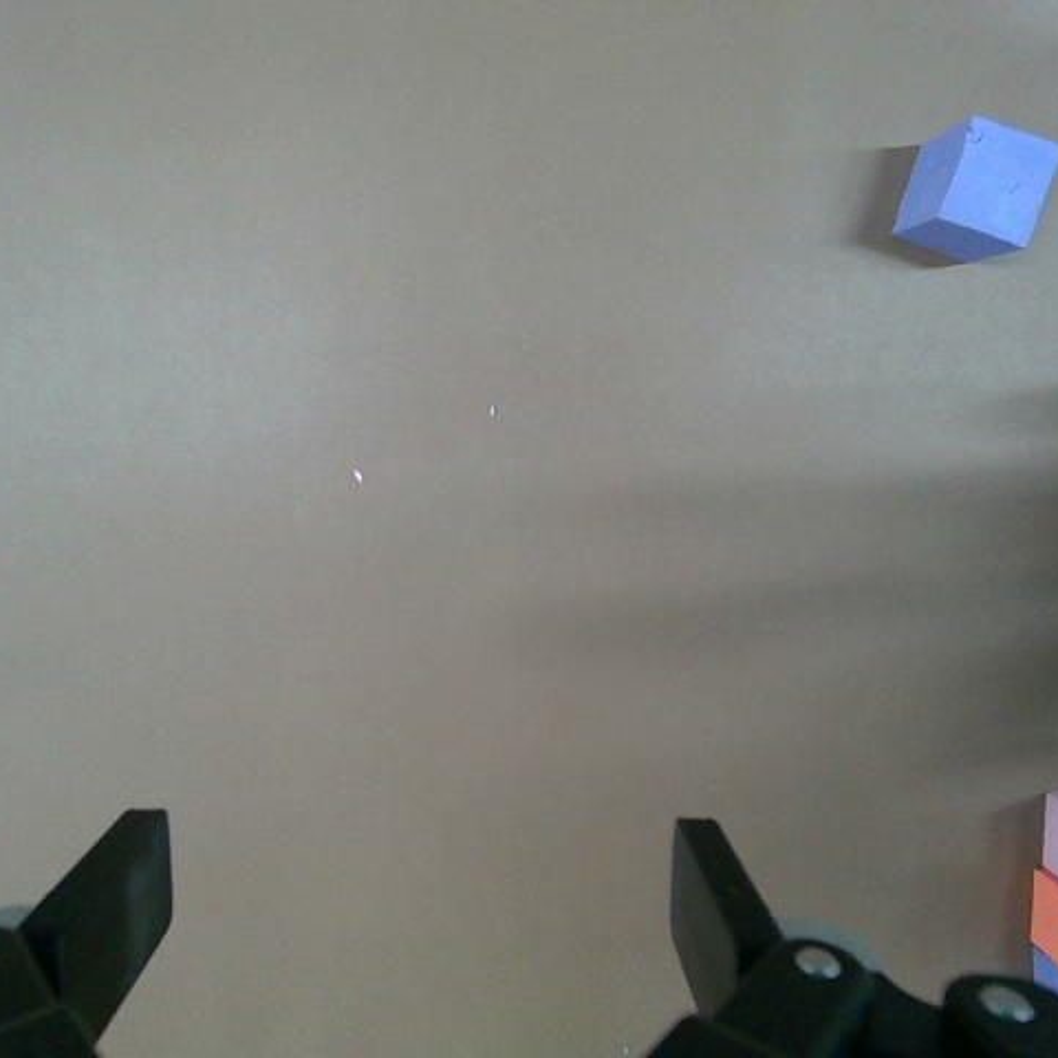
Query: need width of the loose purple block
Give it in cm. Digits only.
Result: 8.8
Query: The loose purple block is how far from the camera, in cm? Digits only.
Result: 51.0
